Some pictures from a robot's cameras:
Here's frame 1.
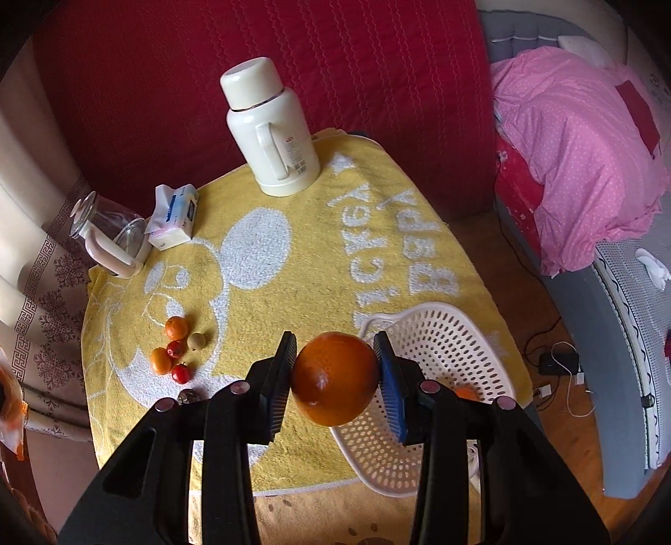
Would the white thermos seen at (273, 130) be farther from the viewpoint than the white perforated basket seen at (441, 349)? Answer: Yes.
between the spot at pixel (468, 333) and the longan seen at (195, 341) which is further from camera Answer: The longan seen at (195, 341).
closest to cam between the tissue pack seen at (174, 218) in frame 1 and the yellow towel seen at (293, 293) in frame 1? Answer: The yellow towel.
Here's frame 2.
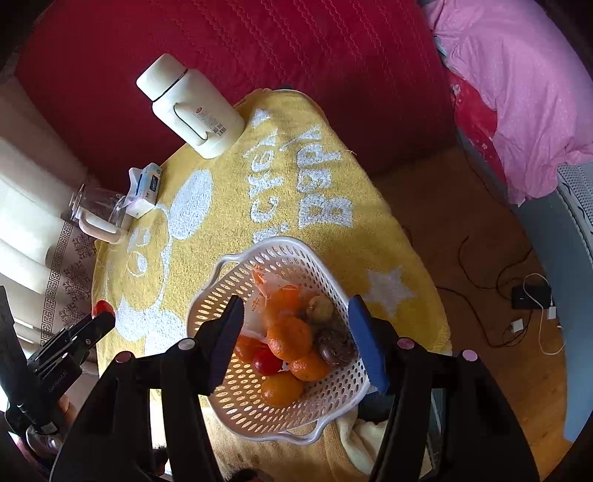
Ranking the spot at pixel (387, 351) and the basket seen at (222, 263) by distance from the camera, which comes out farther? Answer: The basket seen at (222, 263).
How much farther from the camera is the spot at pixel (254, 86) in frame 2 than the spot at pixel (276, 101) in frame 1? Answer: 16.4 in.
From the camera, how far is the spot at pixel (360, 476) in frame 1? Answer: 7.0 in.
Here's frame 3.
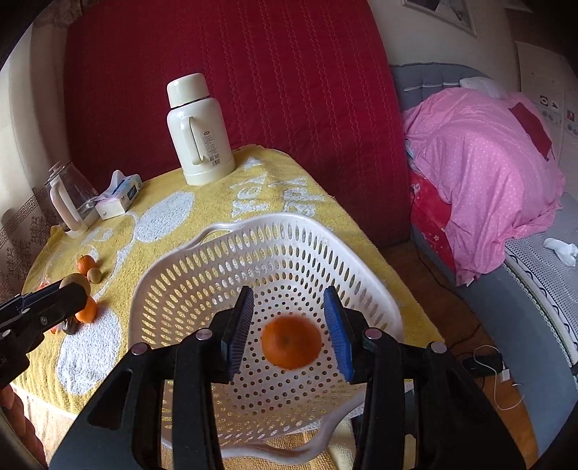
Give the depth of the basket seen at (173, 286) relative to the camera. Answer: 6.9 in.
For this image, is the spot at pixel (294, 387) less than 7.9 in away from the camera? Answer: Yes.
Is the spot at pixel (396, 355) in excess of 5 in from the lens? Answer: No.
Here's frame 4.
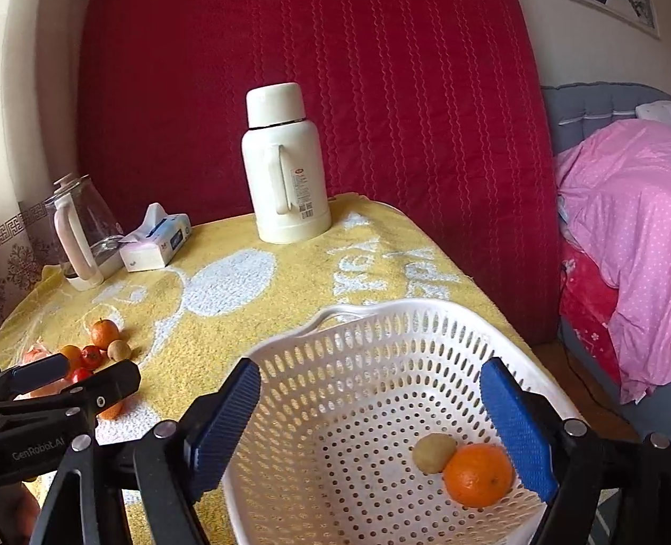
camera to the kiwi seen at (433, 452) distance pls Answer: 6.5 in.
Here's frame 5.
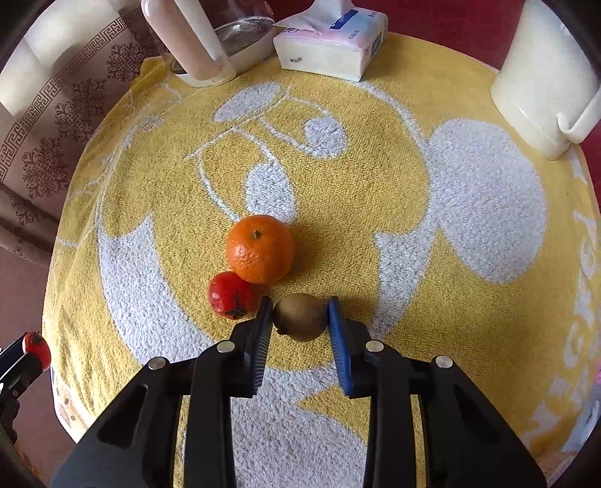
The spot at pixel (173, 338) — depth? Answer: 5.7 in.
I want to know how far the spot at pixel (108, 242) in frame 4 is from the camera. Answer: 20.5 in.
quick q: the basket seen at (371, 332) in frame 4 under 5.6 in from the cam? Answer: No.
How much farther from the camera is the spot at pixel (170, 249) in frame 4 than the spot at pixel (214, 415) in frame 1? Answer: 17.8 in.
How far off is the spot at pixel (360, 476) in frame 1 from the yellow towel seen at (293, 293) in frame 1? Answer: 9.8 in.
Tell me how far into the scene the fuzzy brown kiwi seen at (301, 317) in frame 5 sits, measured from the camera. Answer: 4.5 in.
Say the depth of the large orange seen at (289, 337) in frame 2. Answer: 6.6 in.
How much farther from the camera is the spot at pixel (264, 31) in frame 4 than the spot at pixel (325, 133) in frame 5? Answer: 26.9 in.
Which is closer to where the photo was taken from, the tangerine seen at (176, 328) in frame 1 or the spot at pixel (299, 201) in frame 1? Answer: The tangerine seen at (176, 328) in frame 1.
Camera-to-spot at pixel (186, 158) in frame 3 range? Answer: 16.5 in.
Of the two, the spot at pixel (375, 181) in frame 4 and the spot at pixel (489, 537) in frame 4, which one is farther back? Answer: The spot at pixel (375, 181) in frame 4.
